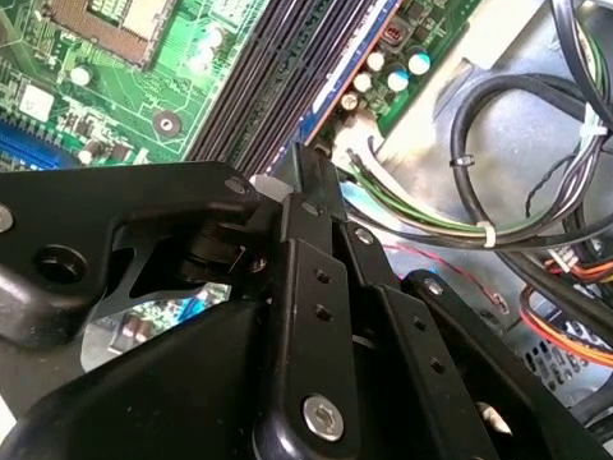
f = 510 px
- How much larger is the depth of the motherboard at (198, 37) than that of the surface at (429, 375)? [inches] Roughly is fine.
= 4
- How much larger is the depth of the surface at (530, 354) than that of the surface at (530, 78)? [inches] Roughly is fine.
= 3
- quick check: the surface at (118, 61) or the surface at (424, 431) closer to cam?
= surface at (424, 431)
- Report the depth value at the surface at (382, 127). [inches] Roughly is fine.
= 8
